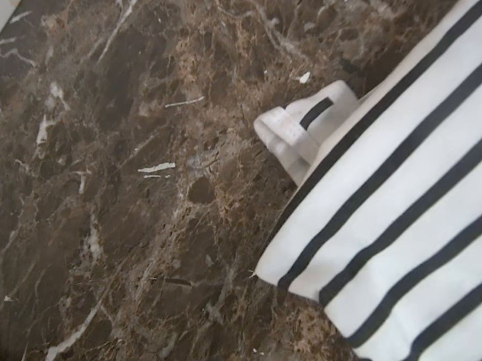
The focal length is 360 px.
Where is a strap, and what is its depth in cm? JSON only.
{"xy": [307, 120], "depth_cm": 17.7}
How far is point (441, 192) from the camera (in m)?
0.132
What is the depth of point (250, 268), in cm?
19.3
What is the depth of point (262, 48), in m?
0.216
